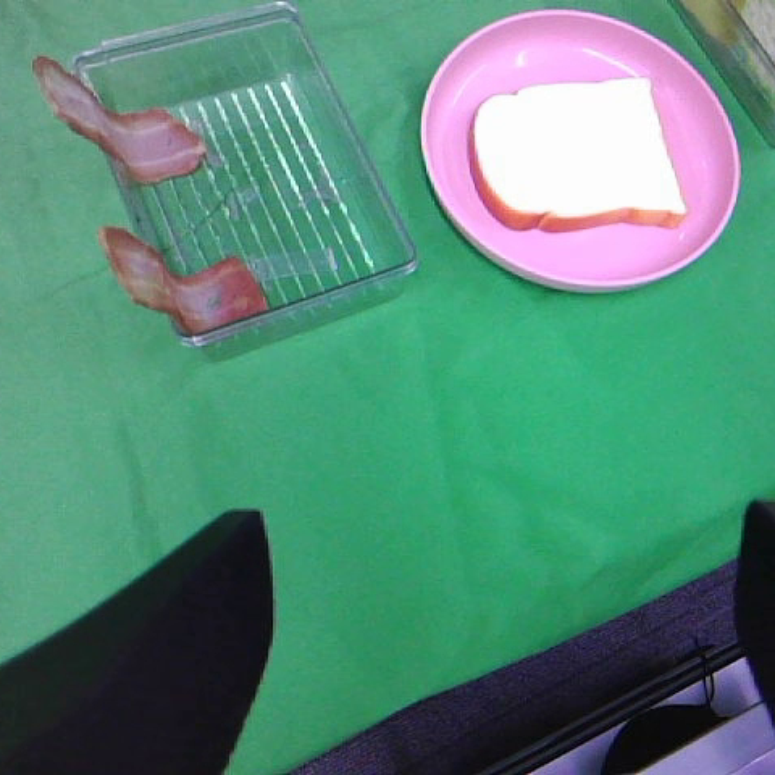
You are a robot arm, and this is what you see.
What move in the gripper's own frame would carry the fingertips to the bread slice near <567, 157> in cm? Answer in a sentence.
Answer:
The displacement from the fingertips to the bread slice near <567, 157> in the end-effector frame is 4.7 centimetres to the right, 0.8 centimetres up and 41.8 centimetres forward.
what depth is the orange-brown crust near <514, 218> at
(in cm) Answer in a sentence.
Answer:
From the viewpoint of this photo, the orange-brown crust near <514, 218> is 49.8 centimetres away.
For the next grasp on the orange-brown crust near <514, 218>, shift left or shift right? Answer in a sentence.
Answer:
To center on the orange-brown crust near <514, 218>, the arm must translate right.
